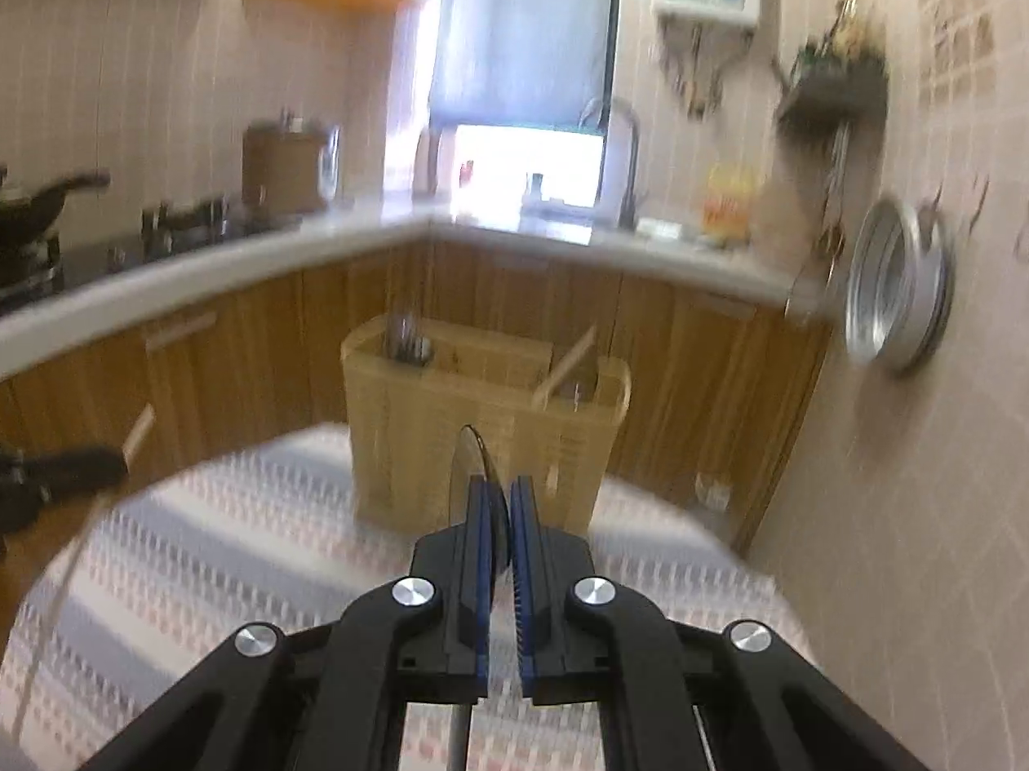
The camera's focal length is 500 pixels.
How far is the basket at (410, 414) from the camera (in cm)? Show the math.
True span ~ 17.7 cm
Edges: (347, 412), (607, 463)
Span in pixels = sqrt((607 - 347)**2 + (463 - 412)**2) = 265 px
Distance from the camera = focal length * true span / span in pixels = 500 * 17.7 / 265 = 33.4 cm
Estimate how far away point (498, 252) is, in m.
1.224
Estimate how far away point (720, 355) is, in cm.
109.3
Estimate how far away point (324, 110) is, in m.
1.501
